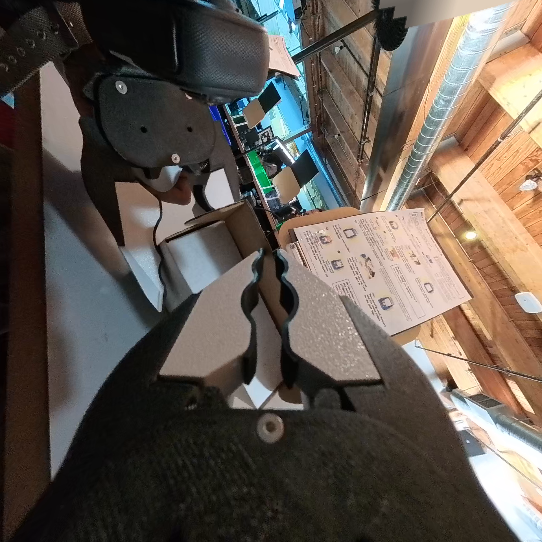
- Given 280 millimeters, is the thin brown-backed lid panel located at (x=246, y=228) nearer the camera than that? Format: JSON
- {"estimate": true}
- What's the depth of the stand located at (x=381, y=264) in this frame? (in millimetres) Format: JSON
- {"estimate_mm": 526}
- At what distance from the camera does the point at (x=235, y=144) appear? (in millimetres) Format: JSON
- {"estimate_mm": 2656}
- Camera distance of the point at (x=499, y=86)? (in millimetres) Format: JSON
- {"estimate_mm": 2090}
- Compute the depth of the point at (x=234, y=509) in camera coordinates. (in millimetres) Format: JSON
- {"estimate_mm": 39}
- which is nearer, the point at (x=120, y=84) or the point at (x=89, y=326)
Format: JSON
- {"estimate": "point at (x=120, y=84)"}
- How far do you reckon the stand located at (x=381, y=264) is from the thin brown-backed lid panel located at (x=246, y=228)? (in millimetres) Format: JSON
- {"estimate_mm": 452}
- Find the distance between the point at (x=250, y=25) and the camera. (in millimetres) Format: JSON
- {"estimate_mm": 81}
